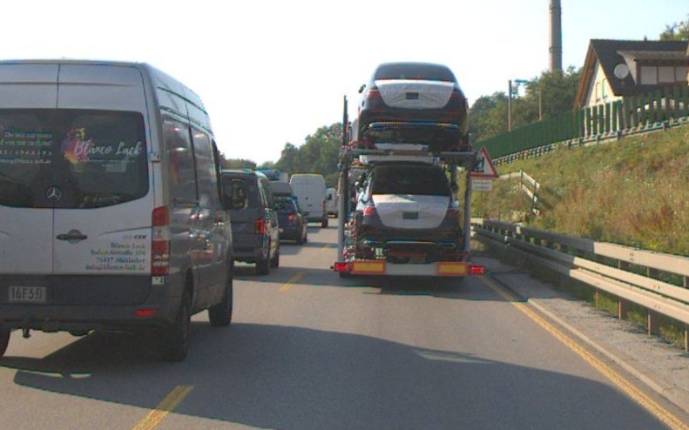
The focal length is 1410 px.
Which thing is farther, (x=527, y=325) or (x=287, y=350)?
(x=527, y=325)

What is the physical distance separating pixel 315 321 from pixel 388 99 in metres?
6.18

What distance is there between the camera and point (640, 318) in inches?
700

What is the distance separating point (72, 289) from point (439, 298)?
10881 millimetres

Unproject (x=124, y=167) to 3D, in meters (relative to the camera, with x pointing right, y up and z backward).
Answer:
(-1.79, 0.37, -11.62)

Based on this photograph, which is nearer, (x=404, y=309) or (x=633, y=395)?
(x=633, y=395)

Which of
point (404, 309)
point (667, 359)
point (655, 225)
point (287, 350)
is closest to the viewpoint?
point (667, 359)

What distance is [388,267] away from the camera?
2309cm

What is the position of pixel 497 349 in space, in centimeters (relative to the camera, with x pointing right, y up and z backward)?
(158, -132, -1450)

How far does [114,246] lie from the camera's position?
11672 mm

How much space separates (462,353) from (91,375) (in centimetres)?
382

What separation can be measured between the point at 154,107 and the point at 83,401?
2715 mm

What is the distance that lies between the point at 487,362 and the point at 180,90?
3861 mm

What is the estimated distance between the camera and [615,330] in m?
15.9

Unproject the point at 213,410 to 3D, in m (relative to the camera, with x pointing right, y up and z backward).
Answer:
(-0.95, -1.36, -10.36)

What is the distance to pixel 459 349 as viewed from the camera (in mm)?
14518

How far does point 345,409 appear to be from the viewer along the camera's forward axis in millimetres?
10258

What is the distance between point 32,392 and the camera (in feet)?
36.6

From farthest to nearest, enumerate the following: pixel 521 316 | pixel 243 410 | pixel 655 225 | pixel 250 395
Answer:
1. pixel 655 225
2. pixel 521 316
3. pixel 250 395
4. pixel 243 410

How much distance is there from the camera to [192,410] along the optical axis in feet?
33.5

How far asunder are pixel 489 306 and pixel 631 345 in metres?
5.81

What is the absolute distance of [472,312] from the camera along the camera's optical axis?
1932 centimetres
